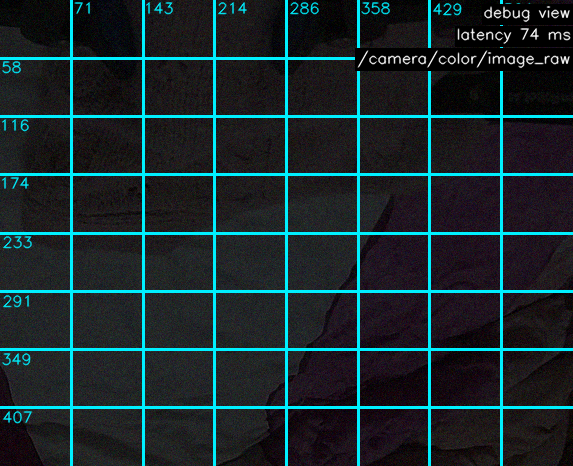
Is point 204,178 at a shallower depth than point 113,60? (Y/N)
N

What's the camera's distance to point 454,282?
The camera is 55.0 cm from point 454,282.

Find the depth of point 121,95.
Looks like 13.4 cm.

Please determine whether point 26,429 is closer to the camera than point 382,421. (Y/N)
Y

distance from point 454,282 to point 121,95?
They're about 49.2 cm apart.

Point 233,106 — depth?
About 13.9 cm.

